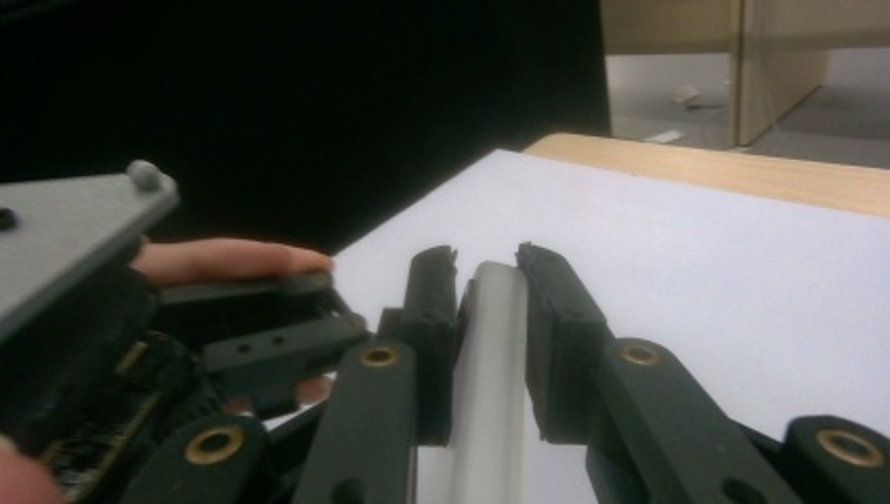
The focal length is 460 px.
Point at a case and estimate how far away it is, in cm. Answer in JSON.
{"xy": [488, 368], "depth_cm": 7.9}
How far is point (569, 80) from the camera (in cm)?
142.0
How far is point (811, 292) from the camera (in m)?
0.271
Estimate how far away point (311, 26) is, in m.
0.960
